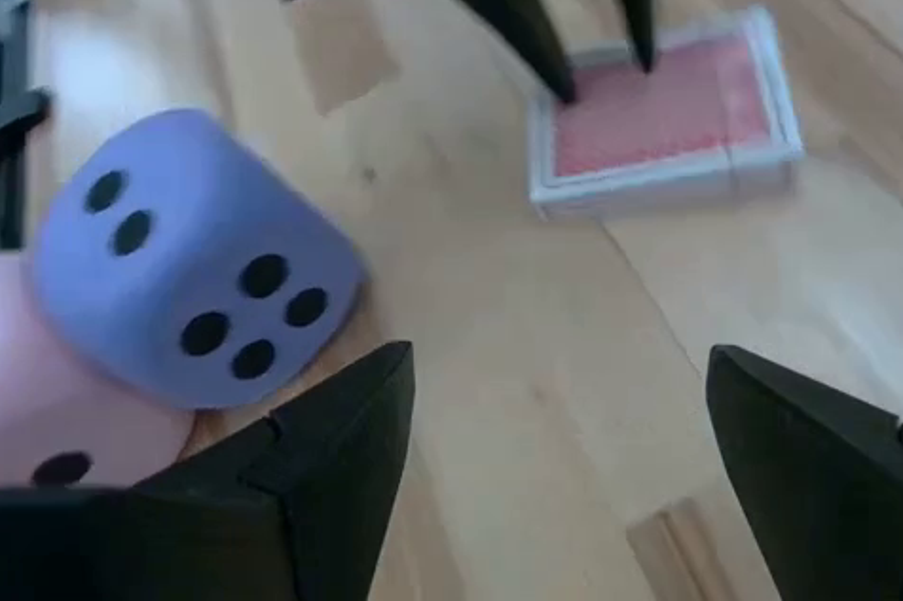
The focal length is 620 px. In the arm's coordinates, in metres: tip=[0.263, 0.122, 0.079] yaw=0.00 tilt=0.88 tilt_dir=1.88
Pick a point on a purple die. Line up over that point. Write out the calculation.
Purple die: pixel (198, 275)
Where the gripper would land: (648, 454)
Error right in the picture ≈ -0.119 m
Error up in the picture ≈ 0.048 m
Picture right, in the arm's axes = (cos(yaw), sin(yaw)) = (cos(0.00), sin(0.00)) = (1.000, 0.000)
Picture up, in the arm's axes = (-sin(yaw), cos(yaw)) = (0.000, 1.000)
Move = error right * picture right + error up * picture up = -0.119 * (1.000, 0.000) + 0.048 * (0.000, 1.000) = (-0.119, 0.048) m
New position = tip + move = (0.263, 0.122) + (-0.119, 0.048) = (0.144, 0.170) m
Length of the move = sqrt((-0.119)^2 + 0.048^2) = 0.128 m
Already lined up (within 0.02 m)? 0.128 >= 0.02, so no
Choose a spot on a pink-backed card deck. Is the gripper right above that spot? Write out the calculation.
Pink-backed card deck: pixel (680, 133)
Where the gripper would land: (648, 454)
Error right in the picture ≈ 0.024 m
Error up in the picture ≈ 0.111 m
Picture right, in the arm's axes = (cos(yaw), sin(yaw)) = (cos(0.00), sin(0.00)) = (1.000, 0.000)
Picture up, in the arm's axes = (-sin(yaw), cos(yaw)) = (0.000, 1.000)
Move = error right * picture right + error up * picture up = 0.024 * (1.000, 0.000) + 0.111 * (0.000, 1.000) = (0.024, 0.111) m
New position = tip + move = (0.263, 0.122) + (0.024, 0.111) = (0.287, 0.233) m
Length of the move = sqrt(0.024^2 + 0.111^2) = 0.114 m
Lined up (within 0.02 m)? 0.114 >= 0.02, so no
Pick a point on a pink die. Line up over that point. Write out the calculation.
Pink die: pixel (14, 418)
Where the gripper would land: (648, 454)
Error right in the picture ≈ -0.179 m
Error up in the picture ≈ 0.009 m
Picture right, in the arm's axes = (cos(yaw), sin(yaw)) = (cos(0.00), sin(0.00)) = (1.000, 0.000)
Picture up, in the arm's axes = (-sin(yaw), cos(yaw)) = (0.000, 1.000)
Move = error right * picture right + error up * picture up = -0.179 * (1.000, 0.000) + 0.009 * (0.000, 1.000) = (-0.179, 0.009) m
New position = tip + move = (0.263, 0.122) + (-0.179, 0.009) = (0.084, 0.131) m
Length of the move = sqrt((-0.179)^2 + 0.009^2) = 0.179 m
Already lined up (within 0.02 m)? 0.179 >= 0.02, so no
